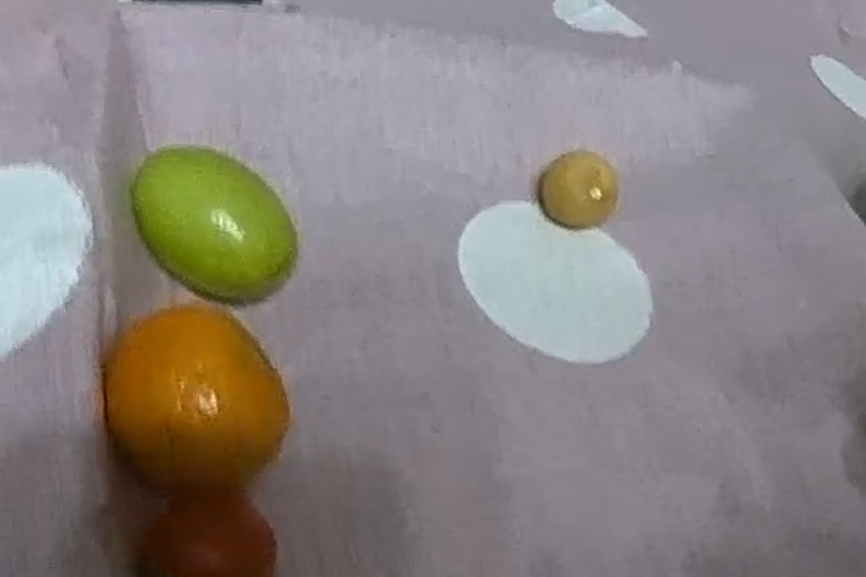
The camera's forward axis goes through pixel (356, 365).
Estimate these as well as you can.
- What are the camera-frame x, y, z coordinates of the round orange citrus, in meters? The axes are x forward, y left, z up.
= (0.181, 0.033, -0.003)
